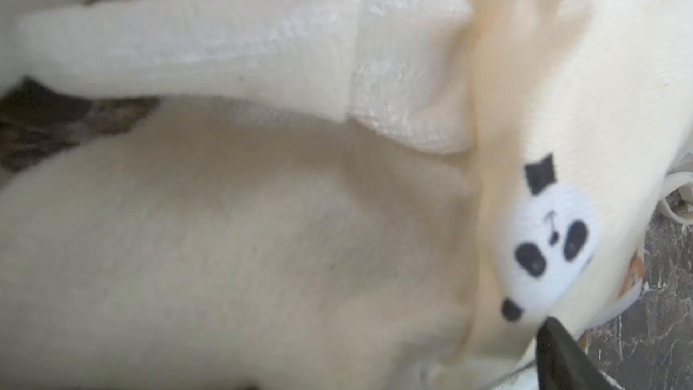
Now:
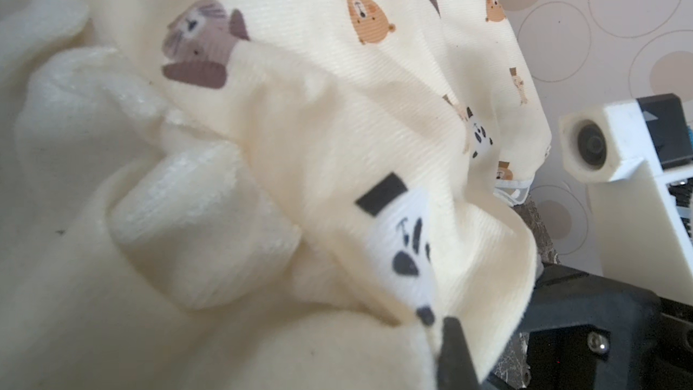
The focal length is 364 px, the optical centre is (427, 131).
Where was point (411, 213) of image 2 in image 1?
moved
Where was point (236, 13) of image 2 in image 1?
moved
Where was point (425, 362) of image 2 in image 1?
moved
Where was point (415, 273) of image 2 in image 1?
moved
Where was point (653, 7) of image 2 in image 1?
out of view
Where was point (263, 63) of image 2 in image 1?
moved
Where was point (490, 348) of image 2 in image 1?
moved
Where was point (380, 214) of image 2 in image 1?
moved
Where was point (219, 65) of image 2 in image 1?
moved
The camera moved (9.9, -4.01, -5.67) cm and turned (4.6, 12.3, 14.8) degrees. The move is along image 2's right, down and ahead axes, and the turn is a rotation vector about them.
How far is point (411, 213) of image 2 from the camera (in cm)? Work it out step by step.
Match in image 1: it moved, so can't triangulate
Depth ≈ 8.6 cm
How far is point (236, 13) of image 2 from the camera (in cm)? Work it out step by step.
Match in image 1: it moved, so can't triangulate
Depth ≈ 10.4 cm
